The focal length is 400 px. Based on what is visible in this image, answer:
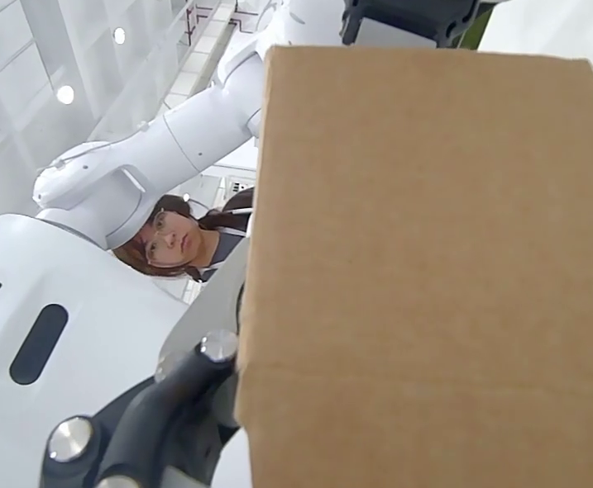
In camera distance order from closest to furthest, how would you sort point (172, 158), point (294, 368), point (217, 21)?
point (294, 368), point (172, 158), point (217, 21)

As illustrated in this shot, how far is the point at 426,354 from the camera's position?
0.061m

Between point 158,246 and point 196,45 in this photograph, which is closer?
point 158,246

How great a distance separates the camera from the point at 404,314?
0.063 meters

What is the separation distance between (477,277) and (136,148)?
0.497 m

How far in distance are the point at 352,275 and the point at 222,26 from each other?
766.8 centimetres

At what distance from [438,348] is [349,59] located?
0.069 metres

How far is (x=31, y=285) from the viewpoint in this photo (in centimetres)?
32.7

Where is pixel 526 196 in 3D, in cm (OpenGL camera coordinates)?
(4.4, 0.9, -7.5)

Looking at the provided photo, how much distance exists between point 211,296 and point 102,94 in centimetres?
648.8

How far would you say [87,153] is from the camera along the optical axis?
1.595ft

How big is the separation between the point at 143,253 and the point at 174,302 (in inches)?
19.24

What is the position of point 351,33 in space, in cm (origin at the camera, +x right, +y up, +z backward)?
(1.8, 7.2, -13.0)

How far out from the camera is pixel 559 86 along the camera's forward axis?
3.52 inches

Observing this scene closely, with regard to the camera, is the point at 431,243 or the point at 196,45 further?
the point at 196,45

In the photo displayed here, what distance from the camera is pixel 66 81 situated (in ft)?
16.331

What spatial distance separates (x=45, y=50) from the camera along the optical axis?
4687 mm

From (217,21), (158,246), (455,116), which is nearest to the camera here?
(455,116)

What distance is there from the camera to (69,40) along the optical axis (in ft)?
15.429

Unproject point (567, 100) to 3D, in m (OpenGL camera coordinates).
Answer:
(0.062, 0.033, -0.088)

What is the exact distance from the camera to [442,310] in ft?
0.210

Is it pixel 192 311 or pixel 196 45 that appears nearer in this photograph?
pixel 192 311

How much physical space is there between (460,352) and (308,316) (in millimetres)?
24
